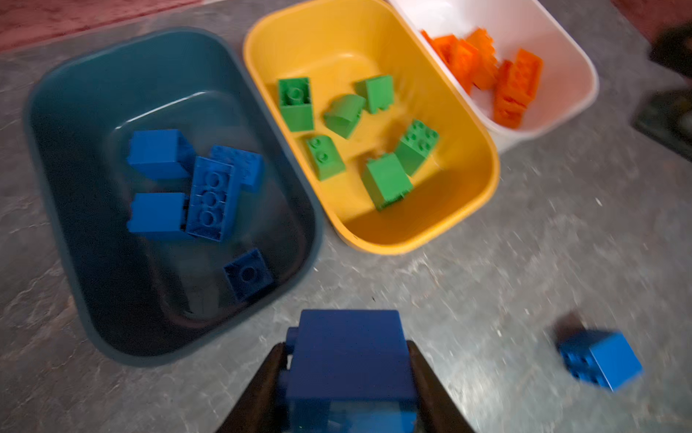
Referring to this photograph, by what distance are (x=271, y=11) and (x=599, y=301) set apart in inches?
19.72

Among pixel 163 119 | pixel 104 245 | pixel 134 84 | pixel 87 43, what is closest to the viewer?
pixel 104 245

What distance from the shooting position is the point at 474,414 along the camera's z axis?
22.2 centimetres

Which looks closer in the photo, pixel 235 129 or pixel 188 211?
pixel 188 211

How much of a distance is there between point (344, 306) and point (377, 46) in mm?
273

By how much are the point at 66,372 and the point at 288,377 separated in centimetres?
25.1

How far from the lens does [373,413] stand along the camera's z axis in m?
0.07

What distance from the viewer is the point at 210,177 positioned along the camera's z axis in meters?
0.21

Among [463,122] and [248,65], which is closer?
[248,65]

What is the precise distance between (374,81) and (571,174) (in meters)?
0.26

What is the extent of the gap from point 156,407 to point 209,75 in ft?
0.94

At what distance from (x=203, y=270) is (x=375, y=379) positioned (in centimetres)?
20.6

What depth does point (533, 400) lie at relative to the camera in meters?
0.23

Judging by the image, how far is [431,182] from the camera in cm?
27.7

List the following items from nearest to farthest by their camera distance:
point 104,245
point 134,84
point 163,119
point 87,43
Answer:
point 104,245 < point 134,84 < point 163,119 < point 87,43

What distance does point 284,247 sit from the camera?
23.8cm

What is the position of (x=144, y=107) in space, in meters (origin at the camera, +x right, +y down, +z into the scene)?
(-0.207, -0.105, 0.251)

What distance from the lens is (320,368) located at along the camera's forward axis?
0.08 m

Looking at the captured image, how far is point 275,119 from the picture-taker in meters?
0.20

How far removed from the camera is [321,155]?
0.24m

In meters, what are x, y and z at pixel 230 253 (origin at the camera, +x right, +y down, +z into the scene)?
(-0.108, 0.032, 0.233)

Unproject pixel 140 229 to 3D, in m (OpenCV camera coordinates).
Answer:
(-0.168, 0.010, 0.200)
